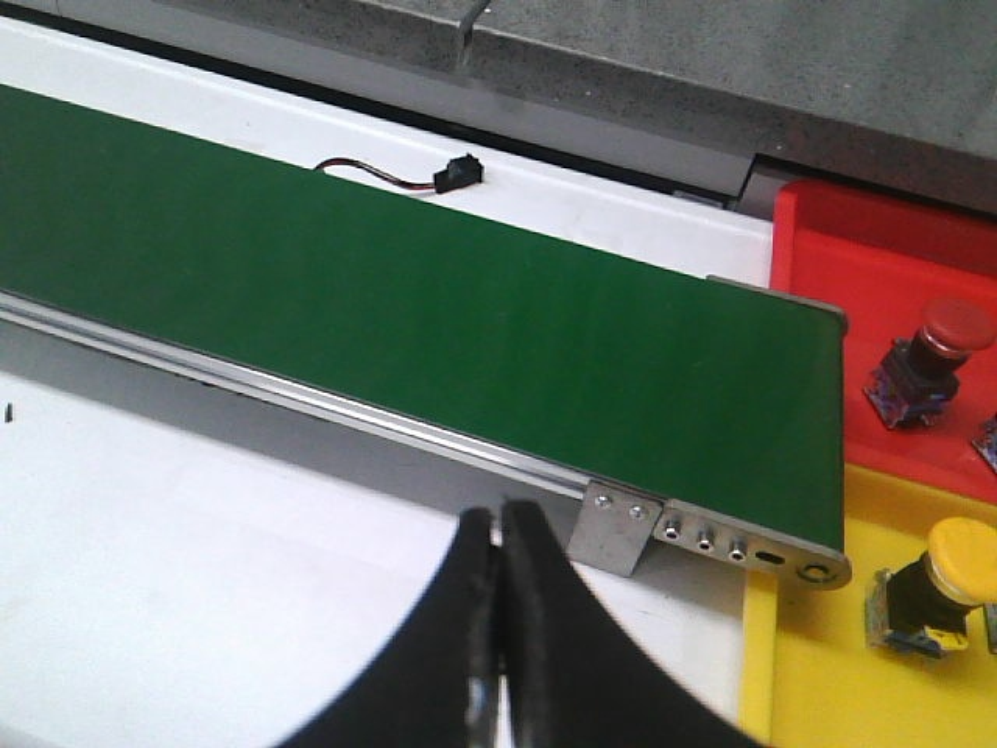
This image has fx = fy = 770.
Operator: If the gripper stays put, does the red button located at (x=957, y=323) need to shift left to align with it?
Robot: Yes.
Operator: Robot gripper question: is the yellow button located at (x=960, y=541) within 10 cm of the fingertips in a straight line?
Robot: No.
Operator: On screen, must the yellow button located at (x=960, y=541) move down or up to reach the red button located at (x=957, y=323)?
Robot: Up.
